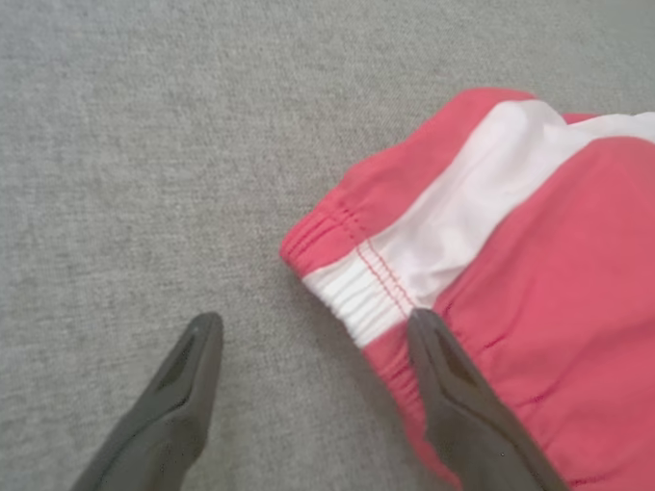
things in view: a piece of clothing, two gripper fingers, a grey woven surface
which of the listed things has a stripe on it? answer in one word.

clothing

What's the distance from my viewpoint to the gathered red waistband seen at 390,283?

10.8 cm

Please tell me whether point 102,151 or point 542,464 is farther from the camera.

point 102,151

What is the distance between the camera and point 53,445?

8.5 cm

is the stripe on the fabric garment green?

no, it's white

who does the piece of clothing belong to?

can't tell from the photo

